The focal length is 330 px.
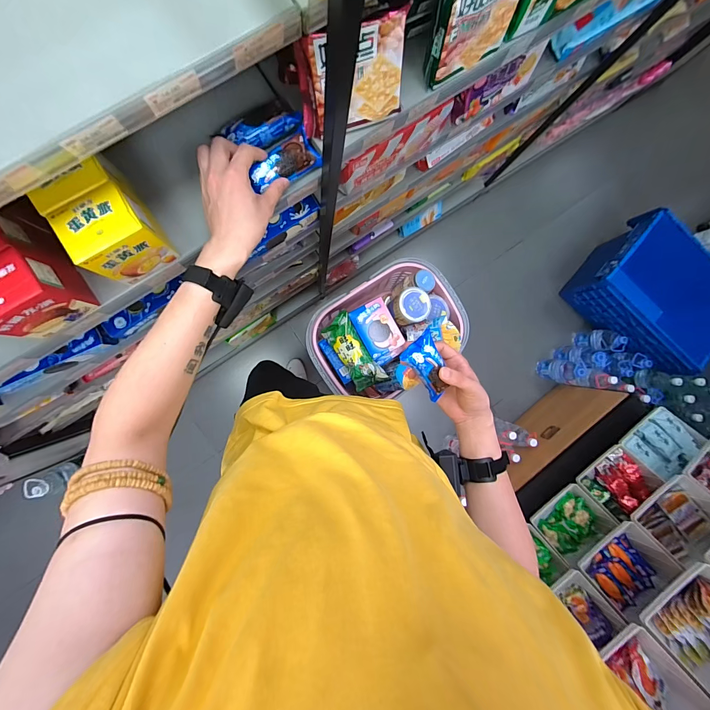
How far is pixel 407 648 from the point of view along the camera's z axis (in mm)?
198

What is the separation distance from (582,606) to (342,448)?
1154mm

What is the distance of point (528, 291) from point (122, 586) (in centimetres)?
201.5

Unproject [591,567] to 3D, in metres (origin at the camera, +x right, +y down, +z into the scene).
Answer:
(0.753, 0.678, 1.064)

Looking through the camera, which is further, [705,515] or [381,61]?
[705,515]

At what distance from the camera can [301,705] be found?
0.180 meters

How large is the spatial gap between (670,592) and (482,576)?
1.071 m

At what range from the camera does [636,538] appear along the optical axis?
1064mm

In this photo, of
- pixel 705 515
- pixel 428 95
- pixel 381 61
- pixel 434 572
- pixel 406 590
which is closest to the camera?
pixel 406 590

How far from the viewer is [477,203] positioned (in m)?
1.636

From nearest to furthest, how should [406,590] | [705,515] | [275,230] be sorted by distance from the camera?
[406,590] < [275,230] < [705,515]

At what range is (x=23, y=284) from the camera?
37.9 centimetres

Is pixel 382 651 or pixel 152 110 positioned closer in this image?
pixel 382 651

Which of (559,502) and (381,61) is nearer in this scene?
(381,61)

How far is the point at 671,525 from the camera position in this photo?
108.6cm

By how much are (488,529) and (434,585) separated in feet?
1.039

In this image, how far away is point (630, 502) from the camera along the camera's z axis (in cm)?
128.7

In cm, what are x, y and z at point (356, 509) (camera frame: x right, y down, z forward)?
(0.1, 14.2, 30.6)

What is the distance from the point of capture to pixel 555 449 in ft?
4.598

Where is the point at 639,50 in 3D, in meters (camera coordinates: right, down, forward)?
(0.910, -0.974, 1.068)

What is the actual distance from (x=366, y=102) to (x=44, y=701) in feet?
2.086

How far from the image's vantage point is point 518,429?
1.490 metres

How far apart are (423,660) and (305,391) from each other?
2.599 feet
